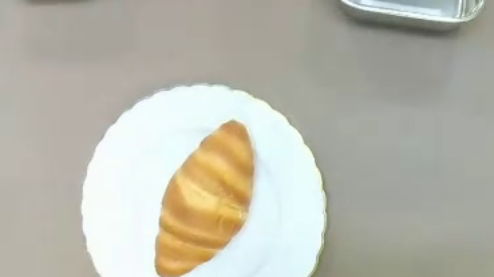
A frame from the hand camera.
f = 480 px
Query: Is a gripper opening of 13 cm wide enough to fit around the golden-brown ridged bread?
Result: yep
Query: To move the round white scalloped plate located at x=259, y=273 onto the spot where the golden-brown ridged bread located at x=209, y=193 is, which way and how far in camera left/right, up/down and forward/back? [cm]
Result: 3.4 cm to the left, then 6.9 cm up, then 3.5 cm back
